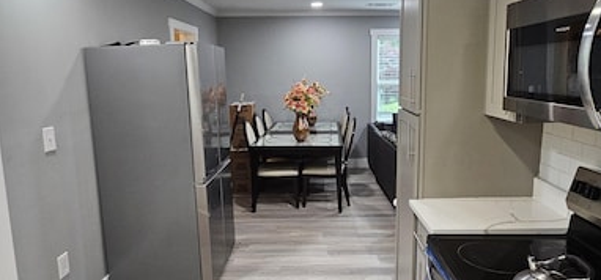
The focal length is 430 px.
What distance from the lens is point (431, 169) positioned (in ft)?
6.58

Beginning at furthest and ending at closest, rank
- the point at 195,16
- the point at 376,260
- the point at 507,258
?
the point at 195,16 > the point at 376,260 > the point at 507,258

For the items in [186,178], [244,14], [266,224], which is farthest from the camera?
[244,14]

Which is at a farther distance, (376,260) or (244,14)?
(244,14)

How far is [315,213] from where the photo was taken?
4.57 meters

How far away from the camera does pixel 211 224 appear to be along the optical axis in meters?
2.99

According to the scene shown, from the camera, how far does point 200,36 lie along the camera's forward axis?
5535 mm

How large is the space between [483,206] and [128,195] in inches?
85.9

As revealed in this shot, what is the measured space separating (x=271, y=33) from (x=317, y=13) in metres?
0.76

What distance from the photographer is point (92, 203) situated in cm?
278

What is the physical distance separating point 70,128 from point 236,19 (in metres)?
4.43

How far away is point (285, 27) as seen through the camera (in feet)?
21.4

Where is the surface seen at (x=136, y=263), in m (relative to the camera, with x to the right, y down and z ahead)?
(-1.11, 0.84, 2.94)

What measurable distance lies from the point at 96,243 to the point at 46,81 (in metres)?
1.11

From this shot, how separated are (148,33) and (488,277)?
11.1 feet

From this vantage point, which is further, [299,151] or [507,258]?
[299,151]

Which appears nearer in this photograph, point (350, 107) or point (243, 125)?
point (243, 125)

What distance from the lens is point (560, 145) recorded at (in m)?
1.84

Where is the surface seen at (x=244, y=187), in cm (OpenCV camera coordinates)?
(-67, 57, 517)

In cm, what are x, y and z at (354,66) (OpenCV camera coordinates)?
(85, -113, 658)

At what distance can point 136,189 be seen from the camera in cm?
285

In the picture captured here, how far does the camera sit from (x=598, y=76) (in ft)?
3.21

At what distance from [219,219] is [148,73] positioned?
1193mm
